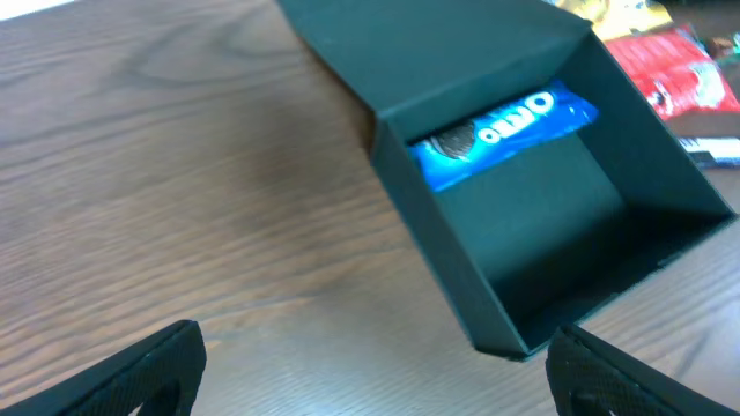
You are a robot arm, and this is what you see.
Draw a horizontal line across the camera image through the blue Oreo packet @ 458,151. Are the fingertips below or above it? Below.
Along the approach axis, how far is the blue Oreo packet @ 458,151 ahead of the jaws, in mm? 218 mm.
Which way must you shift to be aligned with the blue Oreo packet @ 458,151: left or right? Right.
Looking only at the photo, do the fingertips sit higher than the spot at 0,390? Yes.
